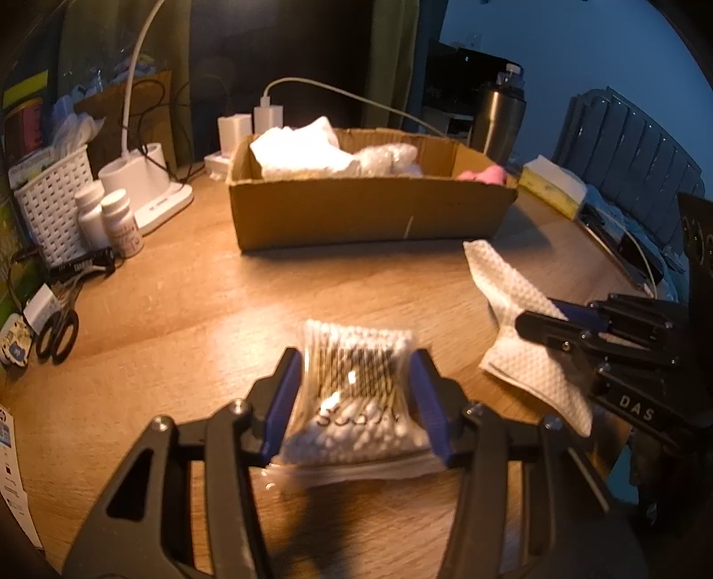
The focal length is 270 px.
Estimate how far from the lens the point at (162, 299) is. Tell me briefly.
The point at (162, 299) sits about 17.4 centimeters away.

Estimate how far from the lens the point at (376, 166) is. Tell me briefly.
The point at (376, 166) sits about 23.0 centimeters away.

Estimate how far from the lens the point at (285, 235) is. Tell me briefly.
The point at (285, 235) sits about 21.4 centimeters away.

